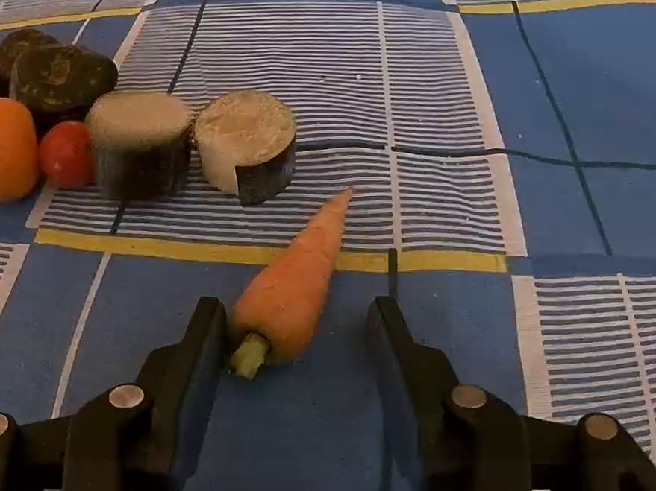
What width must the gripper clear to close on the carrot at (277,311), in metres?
0.017 metres
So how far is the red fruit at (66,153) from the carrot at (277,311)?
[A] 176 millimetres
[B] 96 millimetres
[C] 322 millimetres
B
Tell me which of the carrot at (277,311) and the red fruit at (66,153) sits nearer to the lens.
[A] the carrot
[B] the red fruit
A
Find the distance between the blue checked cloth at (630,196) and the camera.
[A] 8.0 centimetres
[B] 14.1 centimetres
B
